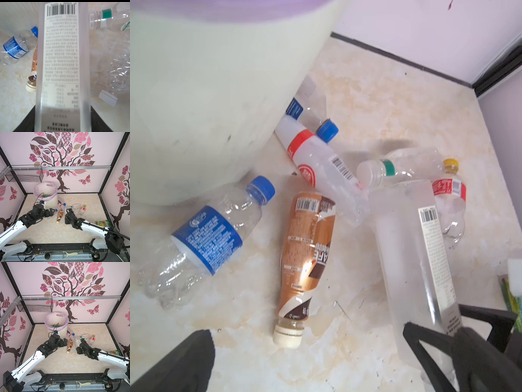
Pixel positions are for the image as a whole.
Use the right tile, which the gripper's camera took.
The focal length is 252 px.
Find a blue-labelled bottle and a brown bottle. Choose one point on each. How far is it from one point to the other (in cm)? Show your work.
Blue-labelled bottle: pixel (207, 240), depth ≈ 24.0 cm
Brown bottle: pixel (309, 255), depth ≈ 29.0 cm
Difference in the image plane ≈ 9.6 cm
Depth difference = 29.0 − 24.0 = 5.0 cm
Straight-line distance = √(difference in the image plane² + depth difference²) = √(9.6² + 5.0²) = 10.8 cm
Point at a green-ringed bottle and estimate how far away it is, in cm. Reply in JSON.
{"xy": [403, 165], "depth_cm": 40.9}
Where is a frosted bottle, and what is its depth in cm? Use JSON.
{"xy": [410, 251], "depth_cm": 24.5}
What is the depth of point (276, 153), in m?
0.370
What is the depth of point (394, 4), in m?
0.524
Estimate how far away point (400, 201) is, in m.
0.253
